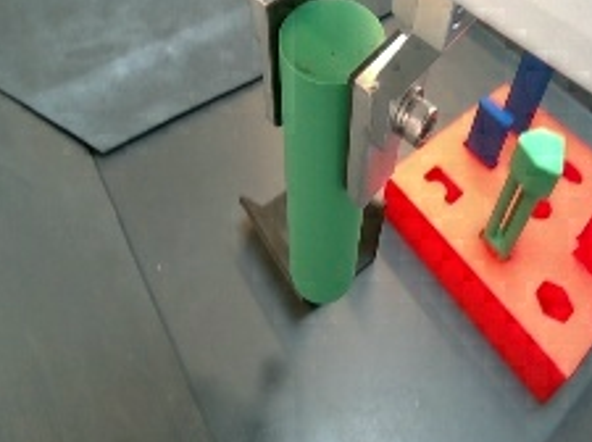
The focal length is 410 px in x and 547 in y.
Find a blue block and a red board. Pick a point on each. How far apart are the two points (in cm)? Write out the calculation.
Blue block: pixel (490, 130), depth: about 46.0 cm
Red board: pixel (543, 309), depth: about 42.7 cm
Gap across the image: about 15.1 cm
Depth gap = 46.0 - 42.7 = 3.3 cm
Straight-line distance = sqrt(gap across the image^2 + depth gap^2) = sqrt(15.1^2 + 3.3^2) = 15.5 cm
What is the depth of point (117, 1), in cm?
54.2
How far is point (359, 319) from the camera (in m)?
0.43
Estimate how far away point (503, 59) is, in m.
0.68
